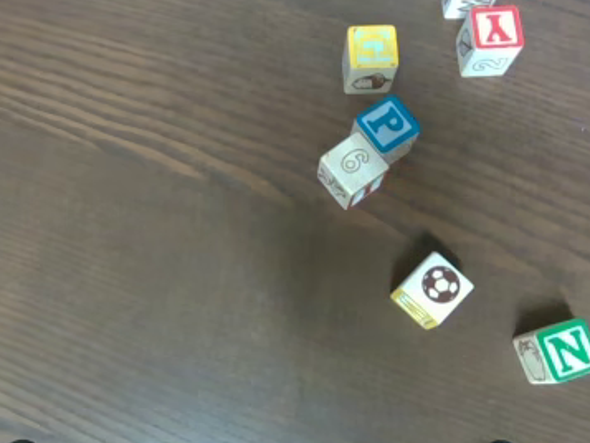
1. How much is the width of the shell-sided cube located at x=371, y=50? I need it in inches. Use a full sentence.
Width-wise, the shell-sided cube located at x=371, y=50 comes in at 1.3 in.
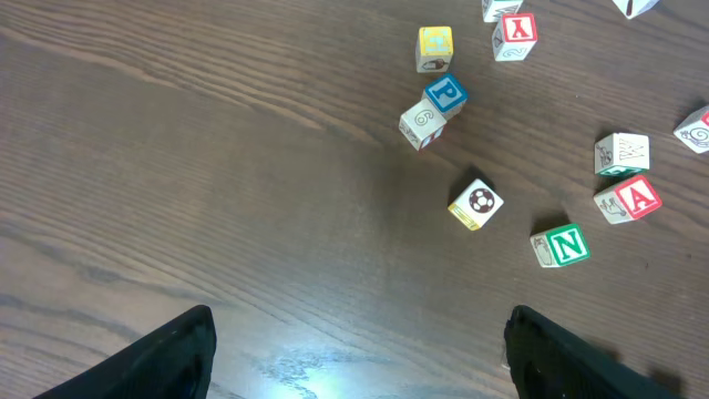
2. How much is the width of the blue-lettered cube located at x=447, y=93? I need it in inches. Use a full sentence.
Width-wise, the blue-lettered cube located at x=447, y=93 comes in at 1.4 in.
